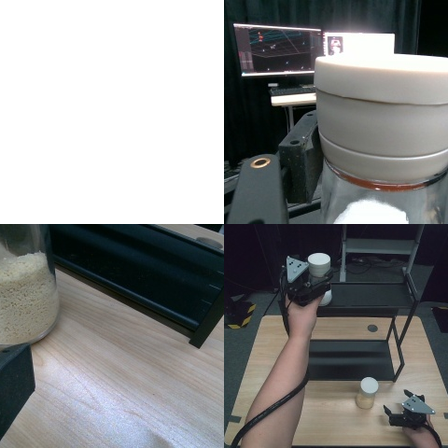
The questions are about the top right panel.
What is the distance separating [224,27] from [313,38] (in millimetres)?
710

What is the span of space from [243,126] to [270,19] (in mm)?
1005

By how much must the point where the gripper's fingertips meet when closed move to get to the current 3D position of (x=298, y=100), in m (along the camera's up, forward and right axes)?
(0.089, 1.359, -0.285)

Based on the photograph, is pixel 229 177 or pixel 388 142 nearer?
pixel 388 142

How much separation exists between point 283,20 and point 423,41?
1.220 metres

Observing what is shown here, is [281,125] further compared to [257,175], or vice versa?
[281,125]

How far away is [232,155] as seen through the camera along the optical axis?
203.7 cm

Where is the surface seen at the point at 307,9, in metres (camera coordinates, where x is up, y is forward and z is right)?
(0.933, 1.883, -0.253)

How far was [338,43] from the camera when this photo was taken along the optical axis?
6.013 ft

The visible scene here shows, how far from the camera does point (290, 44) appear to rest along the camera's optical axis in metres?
1.741

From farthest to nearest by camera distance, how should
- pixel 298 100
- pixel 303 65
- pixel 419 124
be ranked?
pixel 303 65 > pixel 298 100 > pixel 419 124

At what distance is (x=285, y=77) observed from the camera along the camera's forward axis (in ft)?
6.169

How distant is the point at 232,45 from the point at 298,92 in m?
0.737

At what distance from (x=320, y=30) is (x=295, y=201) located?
187.2 cm

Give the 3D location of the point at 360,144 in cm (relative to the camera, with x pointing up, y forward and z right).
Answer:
(-1.0, 6.0, 0.8)

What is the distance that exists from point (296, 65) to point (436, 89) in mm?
1828

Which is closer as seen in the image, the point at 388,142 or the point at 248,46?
the point at 388,142

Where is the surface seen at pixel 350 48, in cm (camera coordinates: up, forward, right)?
(57.8, 185.2, 13.7)

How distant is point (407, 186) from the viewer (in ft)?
0.205

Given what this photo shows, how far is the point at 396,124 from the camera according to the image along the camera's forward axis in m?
0.054

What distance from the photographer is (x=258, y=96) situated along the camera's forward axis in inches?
78.05

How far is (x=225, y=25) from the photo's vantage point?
176.5 cm

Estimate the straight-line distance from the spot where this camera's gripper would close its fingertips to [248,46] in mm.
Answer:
1754

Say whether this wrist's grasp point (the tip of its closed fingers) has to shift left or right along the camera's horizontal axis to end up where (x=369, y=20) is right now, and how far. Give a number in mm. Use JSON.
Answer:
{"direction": "right", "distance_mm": 319}

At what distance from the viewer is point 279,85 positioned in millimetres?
1874

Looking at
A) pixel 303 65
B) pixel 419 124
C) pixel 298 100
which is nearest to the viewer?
pixel 419 124

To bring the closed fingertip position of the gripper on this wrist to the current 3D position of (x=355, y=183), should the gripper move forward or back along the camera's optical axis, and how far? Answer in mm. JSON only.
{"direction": "back", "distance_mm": 44}
